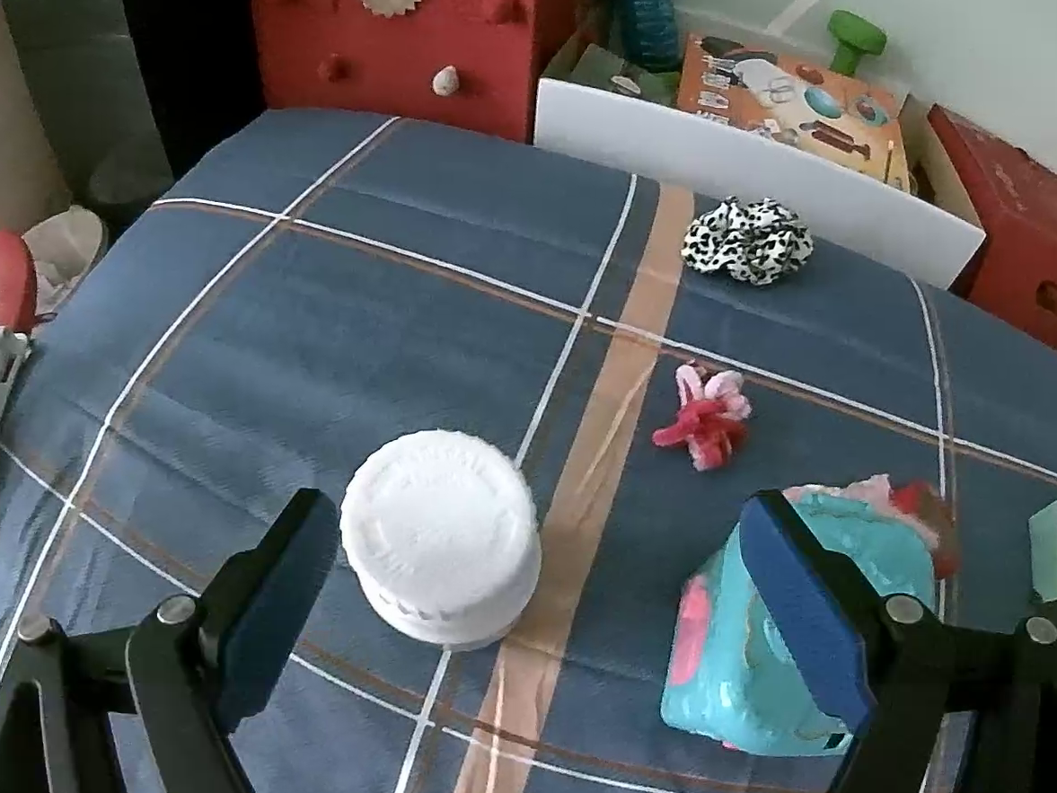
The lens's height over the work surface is 23.0 centimetres.
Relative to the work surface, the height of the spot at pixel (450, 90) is 0.0 centimetres.
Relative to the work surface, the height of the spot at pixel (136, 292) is 0.0 centimetres.
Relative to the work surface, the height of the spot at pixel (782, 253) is 2.4 centimetres.
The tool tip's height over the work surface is 10.4 centimetres.
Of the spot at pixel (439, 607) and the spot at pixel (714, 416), the spot at pixel (439, 607) is higher.
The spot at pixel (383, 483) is 9.6 centimetres above the work surface.
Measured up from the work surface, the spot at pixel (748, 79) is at 2.8 centimetres.
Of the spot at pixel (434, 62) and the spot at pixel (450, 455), the spot at pixel (434, 62) is lower.
